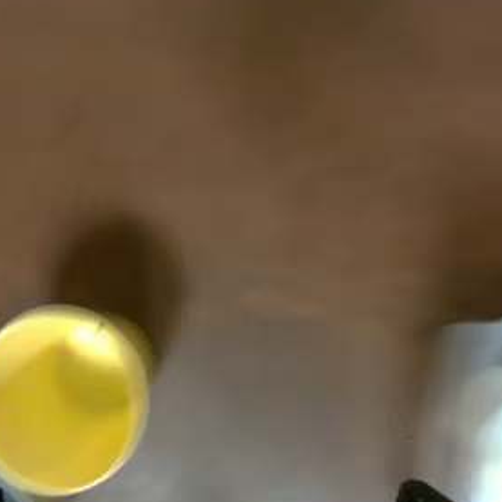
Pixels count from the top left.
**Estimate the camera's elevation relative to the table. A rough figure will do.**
33 cm.

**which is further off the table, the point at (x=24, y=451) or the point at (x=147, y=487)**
The point at (x=24, y=451).

